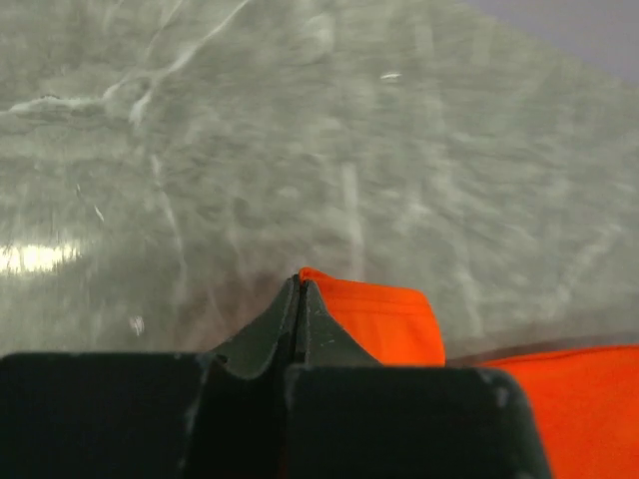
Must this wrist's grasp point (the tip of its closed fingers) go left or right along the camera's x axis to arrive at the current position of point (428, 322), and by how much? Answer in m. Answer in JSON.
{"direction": "right", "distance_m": 0.076}

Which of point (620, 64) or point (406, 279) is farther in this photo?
point (620, 64)

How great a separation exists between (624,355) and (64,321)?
399 mm

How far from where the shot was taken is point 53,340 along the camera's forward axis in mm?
190

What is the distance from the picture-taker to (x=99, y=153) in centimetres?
20.5

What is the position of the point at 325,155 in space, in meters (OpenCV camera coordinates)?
(0.006, -0.061, 0.274)

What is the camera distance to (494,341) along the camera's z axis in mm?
351

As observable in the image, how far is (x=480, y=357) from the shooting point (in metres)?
0.341

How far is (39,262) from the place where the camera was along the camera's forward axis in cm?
18.9

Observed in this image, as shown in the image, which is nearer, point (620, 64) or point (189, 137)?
point (189, 137)

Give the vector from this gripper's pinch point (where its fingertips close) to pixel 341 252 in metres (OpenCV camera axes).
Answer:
(0.023, -0.010, 0.127)

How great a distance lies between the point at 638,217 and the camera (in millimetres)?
507

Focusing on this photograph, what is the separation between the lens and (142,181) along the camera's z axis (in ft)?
0.703

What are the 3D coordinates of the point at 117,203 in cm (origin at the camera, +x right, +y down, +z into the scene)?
(-10.7, -2.1, 20.8)

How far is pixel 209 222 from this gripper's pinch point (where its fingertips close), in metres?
0.105

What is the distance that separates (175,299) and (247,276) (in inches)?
1.73

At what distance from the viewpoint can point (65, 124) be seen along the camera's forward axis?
0.198 meters

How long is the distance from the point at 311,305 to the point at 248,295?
134 millimetres

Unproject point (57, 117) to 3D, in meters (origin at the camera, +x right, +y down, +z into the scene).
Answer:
(-0.132, -0.063, 0.196)

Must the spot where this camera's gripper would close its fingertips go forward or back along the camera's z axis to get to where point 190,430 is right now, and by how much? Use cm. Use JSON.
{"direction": "back", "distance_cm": 11.5}

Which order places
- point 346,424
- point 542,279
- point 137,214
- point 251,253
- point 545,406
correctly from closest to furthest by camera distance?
point 346,424 → point 137,214 → point 251,253 → point 545,406 → point 542,279

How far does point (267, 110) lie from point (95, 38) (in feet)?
0.331

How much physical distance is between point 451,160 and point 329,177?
127 millimetres

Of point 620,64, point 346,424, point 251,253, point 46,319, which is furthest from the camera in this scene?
point 620,64

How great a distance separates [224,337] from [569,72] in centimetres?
47.7

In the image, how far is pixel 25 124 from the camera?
0.190 m
